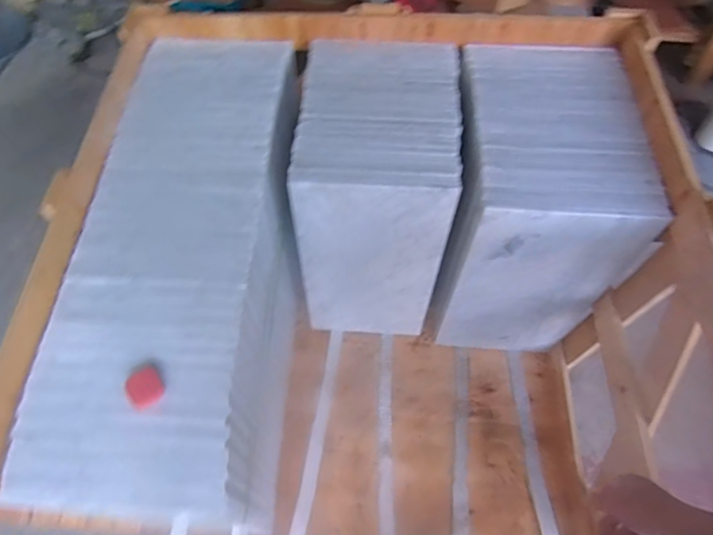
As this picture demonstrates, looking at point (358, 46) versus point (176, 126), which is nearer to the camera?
point (176, 126)

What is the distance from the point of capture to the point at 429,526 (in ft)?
3.83

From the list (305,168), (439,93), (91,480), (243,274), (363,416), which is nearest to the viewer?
(91,480)

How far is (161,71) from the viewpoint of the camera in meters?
1.04

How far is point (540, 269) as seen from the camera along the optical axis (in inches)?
42.44

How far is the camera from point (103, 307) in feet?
2.51

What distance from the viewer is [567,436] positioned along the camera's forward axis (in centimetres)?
128.8

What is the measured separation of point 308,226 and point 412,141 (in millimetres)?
264

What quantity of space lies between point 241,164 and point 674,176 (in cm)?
77.0

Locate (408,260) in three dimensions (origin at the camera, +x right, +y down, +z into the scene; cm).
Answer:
(11.4, -1.5, 109.2)

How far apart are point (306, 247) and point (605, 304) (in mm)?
665

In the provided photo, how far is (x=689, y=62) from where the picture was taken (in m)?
2.07

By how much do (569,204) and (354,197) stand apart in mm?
373

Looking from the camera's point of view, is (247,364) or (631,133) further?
(631,133)

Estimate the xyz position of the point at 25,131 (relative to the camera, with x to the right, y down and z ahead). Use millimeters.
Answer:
(-1476, -607, 2143)

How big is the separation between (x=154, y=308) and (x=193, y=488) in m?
0.28

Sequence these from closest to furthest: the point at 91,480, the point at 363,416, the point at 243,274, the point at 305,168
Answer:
the point at 91,480 < the point at 243,274 < the point at 305,168 < the point at 363,416

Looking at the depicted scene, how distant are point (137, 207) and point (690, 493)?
1555mm

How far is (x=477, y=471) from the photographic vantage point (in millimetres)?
1200

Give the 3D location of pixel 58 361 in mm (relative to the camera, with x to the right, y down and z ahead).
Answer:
(-445, 140, 711)

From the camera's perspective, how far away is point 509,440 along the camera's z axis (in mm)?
1255

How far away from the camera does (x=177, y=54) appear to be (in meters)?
1.06
